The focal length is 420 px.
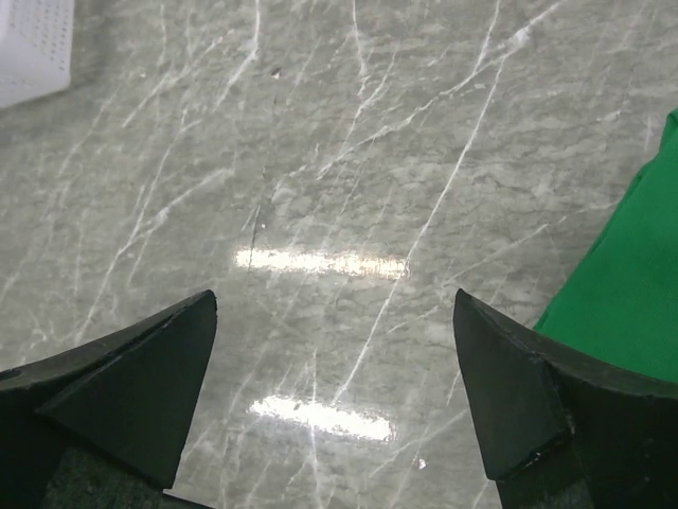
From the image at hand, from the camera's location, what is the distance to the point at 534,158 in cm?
33.4

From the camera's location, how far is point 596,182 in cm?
31.7

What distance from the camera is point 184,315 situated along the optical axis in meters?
0.12

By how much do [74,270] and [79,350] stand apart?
1.434ft

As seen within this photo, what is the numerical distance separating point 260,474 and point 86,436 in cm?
31.8

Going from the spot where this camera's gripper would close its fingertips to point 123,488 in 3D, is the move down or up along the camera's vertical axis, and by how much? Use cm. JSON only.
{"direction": "down", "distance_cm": 3.3}

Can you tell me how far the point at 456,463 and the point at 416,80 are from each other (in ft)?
1.06

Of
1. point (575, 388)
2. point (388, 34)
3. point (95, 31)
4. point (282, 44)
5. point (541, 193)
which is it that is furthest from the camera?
point (95, 31)

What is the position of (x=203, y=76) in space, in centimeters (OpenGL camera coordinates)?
(-15.8, 19.3, -45.4)

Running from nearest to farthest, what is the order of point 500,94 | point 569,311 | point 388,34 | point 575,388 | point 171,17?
point 575,388 → point 569,311 → point 500,94 → point 388,34 → point 171,17

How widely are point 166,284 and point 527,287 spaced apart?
0.34m

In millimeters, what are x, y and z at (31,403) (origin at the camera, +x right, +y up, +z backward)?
(-50, -24, -64)

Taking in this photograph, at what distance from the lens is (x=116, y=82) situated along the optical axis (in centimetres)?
49.4

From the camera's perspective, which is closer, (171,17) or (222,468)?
(222,468)

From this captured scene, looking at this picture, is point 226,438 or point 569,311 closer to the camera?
point 569,311

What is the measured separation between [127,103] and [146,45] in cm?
7.5

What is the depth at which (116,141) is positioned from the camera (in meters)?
0.48

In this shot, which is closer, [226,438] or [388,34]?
[226,438]

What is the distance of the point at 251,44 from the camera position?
44.3 cm

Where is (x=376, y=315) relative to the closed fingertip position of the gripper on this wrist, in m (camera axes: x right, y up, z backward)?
(0.030, -0.034, -0.200)

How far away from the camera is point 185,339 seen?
123 millimetres

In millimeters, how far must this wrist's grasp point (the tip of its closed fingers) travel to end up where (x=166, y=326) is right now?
57

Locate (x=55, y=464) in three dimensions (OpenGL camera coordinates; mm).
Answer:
(-50, -36, -70)

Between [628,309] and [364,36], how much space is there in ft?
1.07

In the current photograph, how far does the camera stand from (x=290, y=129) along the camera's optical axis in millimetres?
408

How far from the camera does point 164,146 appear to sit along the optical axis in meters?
0.45

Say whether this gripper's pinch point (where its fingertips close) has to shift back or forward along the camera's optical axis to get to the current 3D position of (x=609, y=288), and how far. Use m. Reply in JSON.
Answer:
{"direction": "forward", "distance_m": 0.117}
